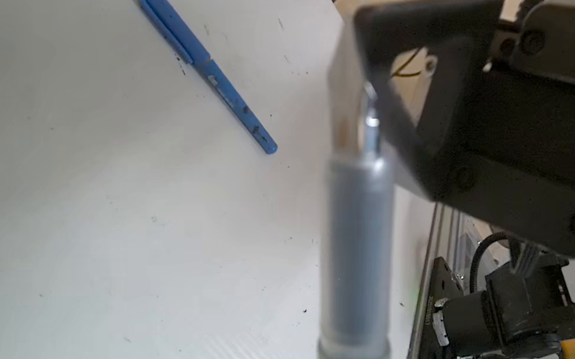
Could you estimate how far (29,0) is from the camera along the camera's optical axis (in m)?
0.25

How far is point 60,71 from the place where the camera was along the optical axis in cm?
24.2

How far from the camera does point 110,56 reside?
269mm

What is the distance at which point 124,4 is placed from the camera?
11.56 inches

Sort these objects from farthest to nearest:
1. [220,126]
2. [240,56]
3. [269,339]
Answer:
[240,56], [220,126], [269,339]

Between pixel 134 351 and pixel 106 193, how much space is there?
3.11 inches

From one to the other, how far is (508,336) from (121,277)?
338 mm

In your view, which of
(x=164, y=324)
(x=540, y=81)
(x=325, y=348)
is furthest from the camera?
(x=164, y=324)

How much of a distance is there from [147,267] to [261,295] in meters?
0.08

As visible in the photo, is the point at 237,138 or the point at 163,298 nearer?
the point at 163,298

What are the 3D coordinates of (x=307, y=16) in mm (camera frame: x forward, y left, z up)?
(493, -29, 181)

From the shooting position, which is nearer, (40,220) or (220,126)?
(40,220)

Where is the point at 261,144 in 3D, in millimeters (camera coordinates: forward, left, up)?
(335, 18, 26)

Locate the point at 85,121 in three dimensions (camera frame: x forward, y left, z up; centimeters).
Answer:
(24.0, 10.7, 2.8)

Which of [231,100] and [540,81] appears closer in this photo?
[540,81]

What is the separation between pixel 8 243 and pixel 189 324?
0.09 m

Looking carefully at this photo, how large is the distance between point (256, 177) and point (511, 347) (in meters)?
0.28

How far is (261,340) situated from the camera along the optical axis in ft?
0.85

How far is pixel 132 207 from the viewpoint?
23.7 centimetres

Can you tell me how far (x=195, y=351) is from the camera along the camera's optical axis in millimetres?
227

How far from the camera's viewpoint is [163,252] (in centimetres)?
23.9

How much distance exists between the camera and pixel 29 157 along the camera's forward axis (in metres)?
0.21

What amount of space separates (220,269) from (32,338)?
0.10m
